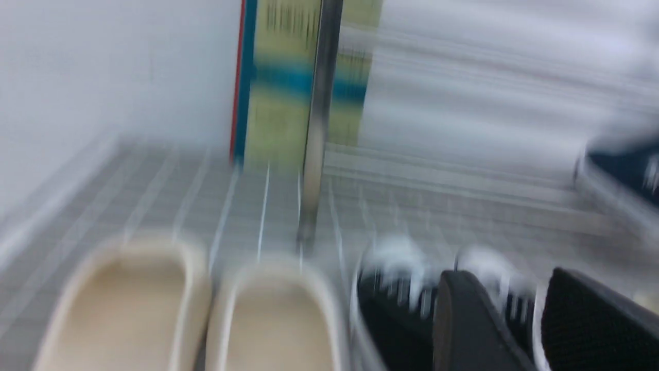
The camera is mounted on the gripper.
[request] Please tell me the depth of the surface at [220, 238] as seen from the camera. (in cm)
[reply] 53.9 centimeters
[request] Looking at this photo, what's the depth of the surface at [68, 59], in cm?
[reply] 67.7 centimeters
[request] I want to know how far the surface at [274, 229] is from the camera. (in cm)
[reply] 58.4 centimeters
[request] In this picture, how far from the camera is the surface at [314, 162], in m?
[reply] 0.510 meters
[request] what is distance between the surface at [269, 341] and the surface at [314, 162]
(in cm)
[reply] 20.9 centimeters
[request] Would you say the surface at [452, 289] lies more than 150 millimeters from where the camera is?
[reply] no
